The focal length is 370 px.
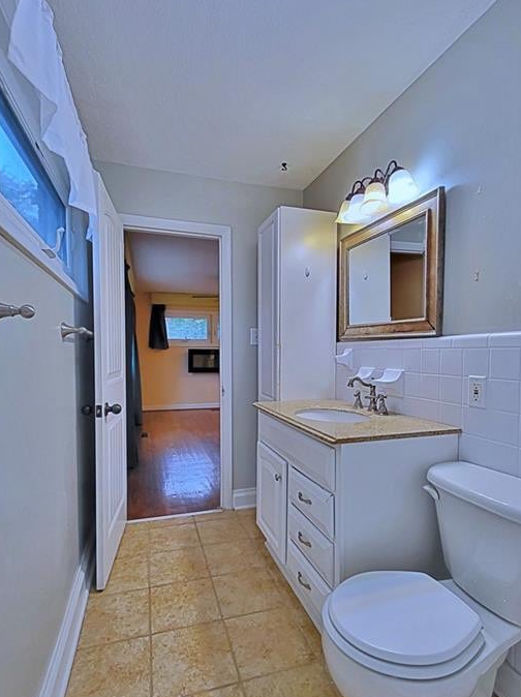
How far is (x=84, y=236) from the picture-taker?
206 centimetres

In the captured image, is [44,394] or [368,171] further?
[368,171]

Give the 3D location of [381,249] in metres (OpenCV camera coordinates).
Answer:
(0.64, -0.52, 2.00)

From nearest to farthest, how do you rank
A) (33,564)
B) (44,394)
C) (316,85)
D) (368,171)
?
(33,564) < (44,394) < (316,85) < (368,171)

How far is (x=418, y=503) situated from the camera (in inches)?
54.2

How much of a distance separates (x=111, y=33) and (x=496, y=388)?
1.95 metres

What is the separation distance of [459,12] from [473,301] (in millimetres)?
1036

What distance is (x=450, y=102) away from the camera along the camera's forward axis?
157cm

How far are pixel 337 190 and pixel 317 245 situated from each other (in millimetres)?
377

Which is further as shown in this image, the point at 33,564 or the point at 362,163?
the point at 362,163

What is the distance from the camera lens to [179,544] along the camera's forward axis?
7.07 ft

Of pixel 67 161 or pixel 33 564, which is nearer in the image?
pixel 33 564

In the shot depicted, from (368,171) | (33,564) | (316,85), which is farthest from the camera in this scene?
(368,171)

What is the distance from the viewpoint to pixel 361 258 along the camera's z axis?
2187 mm

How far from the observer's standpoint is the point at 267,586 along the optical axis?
1.75 m

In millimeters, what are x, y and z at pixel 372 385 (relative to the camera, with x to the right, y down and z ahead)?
(562, 188, 1869)

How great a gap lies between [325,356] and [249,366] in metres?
0.63

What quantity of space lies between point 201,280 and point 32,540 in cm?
526

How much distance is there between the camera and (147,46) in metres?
1.53

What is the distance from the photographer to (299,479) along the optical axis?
1606 mm

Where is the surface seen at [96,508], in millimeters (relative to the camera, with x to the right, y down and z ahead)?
(-794, 775, 1747)

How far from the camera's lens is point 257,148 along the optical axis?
90.3 inches

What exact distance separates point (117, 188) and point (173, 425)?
13.4 ft
